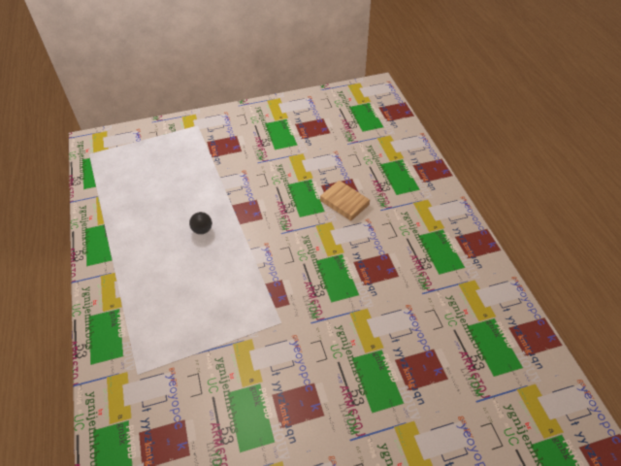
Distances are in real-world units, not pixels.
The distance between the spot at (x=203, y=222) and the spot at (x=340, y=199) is 25 centimetres.
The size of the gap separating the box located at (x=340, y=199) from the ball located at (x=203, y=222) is 20 centimetres.
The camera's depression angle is 51 deg.
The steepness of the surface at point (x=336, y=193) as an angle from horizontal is 0 deg.
